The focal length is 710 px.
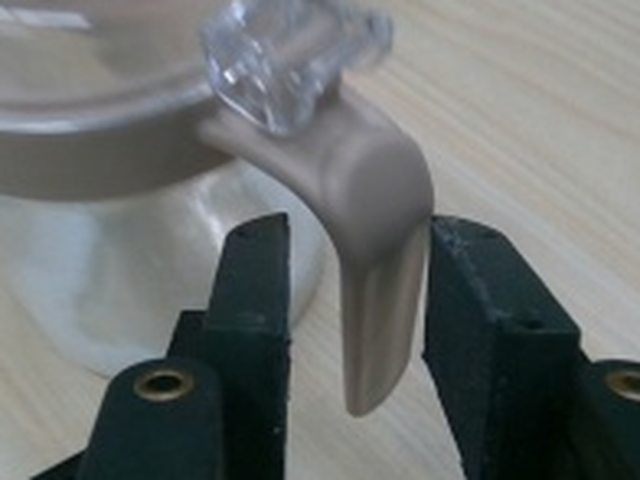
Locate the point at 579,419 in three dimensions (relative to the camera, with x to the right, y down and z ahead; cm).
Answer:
(2.4, 1.7, 6.8)

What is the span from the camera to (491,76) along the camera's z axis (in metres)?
0.228

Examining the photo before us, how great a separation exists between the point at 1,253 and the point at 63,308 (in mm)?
26

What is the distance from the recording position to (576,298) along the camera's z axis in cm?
18.5

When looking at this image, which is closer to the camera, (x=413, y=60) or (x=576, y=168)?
(x=576, y=168)

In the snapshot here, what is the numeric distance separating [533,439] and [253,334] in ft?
0.101

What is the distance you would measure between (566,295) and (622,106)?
74mm

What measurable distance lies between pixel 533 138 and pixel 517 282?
0.144 meters

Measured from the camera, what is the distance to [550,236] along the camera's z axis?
0.195 metres

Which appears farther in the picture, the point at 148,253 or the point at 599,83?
the point at 599,83

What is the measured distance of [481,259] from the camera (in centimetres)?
8.6

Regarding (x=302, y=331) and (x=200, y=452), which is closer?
(x=200, y=452)

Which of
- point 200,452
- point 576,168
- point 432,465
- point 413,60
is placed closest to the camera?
point 200,452

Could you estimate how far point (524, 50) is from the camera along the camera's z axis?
9.26 inches

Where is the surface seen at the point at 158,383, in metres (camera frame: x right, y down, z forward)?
(-0.016, 0.014, 0.069)

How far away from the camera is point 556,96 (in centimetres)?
22.4

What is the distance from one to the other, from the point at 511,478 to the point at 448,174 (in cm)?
14.0

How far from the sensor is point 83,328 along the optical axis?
178 mm

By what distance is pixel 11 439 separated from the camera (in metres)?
0.162

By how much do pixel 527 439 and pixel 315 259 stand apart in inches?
4.53

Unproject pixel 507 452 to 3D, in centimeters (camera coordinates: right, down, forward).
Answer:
(1.9, 2.2, 7.4)

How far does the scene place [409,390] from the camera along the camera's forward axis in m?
0.170

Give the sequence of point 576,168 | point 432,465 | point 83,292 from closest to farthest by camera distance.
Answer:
point 432,465, point 83,292, point 576,168
